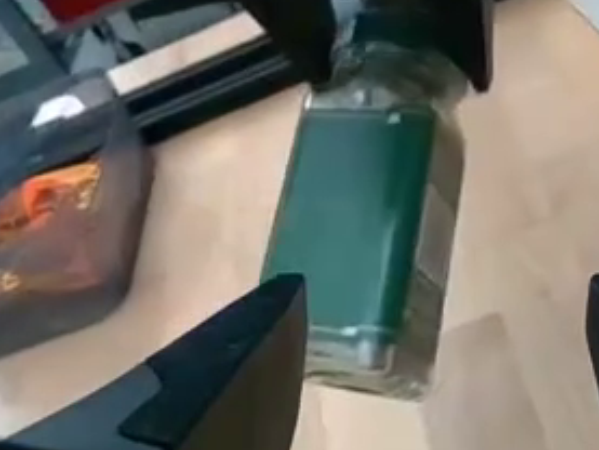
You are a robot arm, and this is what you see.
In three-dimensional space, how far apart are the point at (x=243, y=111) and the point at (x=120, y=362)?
0.233 m
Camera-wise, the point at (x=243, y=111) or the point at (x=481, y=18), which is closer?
the point at (x=481, y=18)
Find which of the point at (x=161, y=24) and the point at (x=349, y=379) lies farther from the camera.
the point at (x=161, y=24)
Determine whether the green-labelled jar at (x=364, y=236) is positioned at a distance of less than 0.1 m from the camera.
no
